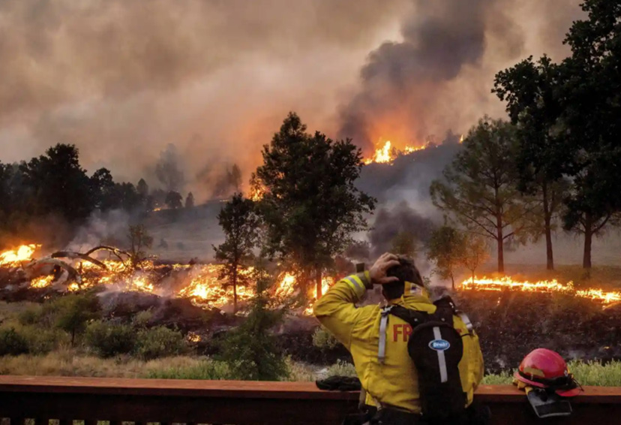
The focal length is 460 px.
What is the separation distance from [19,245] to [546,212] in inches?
2122

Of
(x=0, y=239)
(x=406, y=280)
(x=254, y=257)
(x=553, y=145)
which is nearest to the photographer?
(x=406, y=280)

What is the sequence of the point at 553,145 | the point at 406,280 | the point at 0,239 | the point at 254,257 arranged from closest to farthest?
the point at 406,280 < the point at 553,145 < the point at 254,257 < the point at 0,239

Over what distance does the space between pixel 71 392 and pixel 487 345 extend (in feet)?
72.9

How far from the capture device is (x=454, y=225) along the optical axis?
39.1 m

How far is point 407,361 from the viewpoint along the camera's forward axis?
248cm

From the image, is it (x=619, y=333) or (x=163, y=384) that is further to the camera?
(x=619, y=333)

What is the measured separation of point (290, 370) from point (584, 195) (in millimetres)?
13708

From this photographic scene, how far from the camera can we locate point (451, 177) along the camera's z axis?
37.8 meters

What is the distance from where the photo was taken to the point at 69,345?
16.9 meters

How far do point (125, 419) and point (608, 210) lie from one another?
2346 centimetres

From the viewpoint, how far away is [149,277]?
47812 mm

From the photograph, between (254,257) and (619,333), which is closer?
(619,333)

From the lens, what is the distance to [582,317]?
2300 cm

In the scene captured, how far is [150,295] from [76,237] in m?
46.4

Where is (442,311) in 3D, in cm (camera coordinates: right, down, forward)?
(73, 54, 255)

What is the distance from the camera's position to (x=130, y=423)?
543cm

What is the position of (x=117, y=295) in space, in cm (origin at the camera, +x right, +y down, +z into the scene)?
(-1261, 541, 3012)

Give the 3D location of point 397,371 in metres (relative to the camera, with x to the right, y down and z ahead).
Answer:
(0.47, 0.86, 2.50)

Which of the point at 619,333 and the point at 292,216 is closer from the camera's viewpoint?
the point at 619,333

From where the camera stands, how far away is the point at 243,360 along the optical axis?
11.0 meters

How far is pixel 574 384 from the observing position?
291cm

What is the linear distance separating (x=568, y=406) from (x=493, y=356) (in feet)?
65.3
